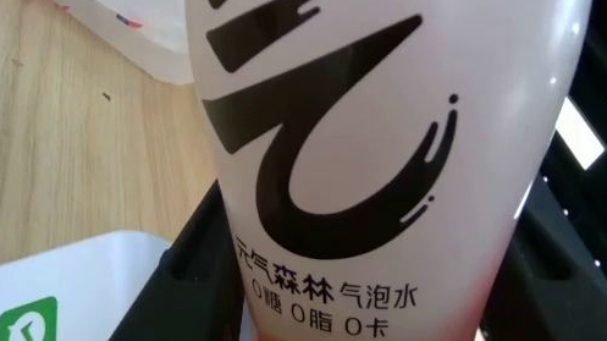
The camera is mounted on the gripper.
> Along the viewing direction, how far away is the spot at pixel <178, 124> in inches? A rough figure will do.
About 12 in from the camera.
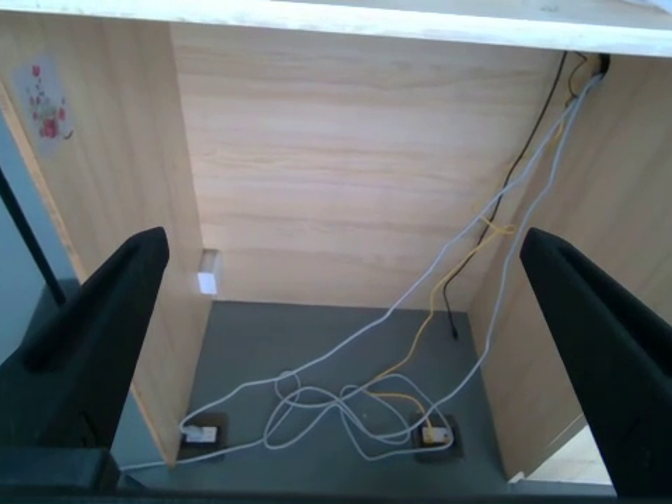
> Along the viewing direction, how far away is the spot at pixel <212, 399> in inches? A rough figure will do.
About 39 in from the camera.
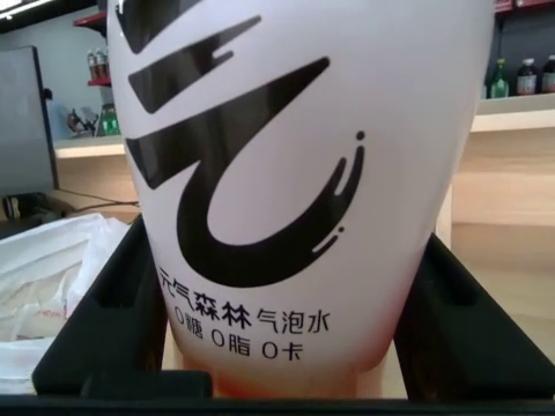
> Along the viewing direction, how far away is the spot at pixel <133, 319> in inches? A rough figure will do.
About 3 in from the camera.
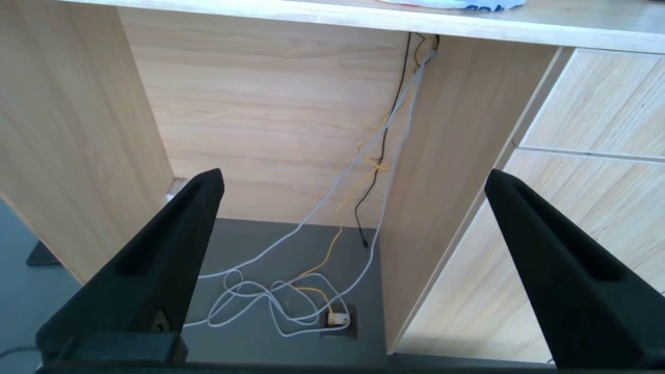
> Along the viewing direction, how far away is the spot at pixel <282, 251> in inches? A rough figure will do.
About 44 in from the camera.
